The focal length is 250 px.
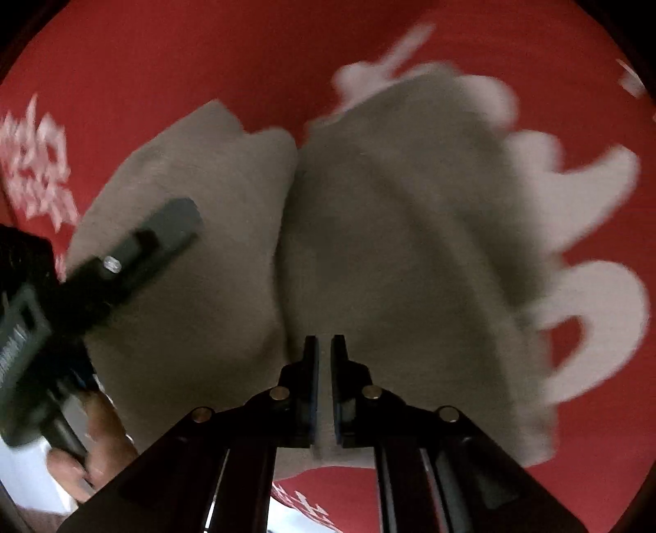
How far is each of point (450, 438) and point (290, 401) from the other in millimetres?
53

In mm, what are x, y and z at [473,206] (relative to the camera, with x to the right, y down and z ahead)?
(88, -41, 123)

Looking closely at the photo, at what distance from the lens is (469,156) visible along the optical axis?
0.125m

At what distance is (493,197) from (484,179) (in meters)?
0.013

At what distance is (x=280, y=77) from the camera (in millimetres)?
157

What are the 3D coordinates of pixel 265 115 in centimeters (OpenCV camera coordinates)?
(-5.1, -14.6, 18.9)

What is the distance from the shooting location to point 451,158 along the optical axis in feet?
0.430

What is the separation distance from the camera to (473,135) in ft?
0.402

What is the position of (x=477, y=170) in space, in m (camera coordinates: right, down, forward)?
(0.094, -0.065, 0.122)

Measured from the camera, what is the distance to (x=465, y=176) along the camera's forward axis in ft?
0.415

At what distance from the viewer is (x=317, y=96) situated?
0.183 m

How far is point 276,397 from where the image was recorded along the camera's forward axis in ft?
0.255

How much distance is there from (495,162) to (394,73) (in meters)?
0.127

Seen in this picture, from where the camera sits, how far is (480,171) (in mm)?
121

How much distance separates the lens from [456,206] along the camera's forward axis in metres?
0.129
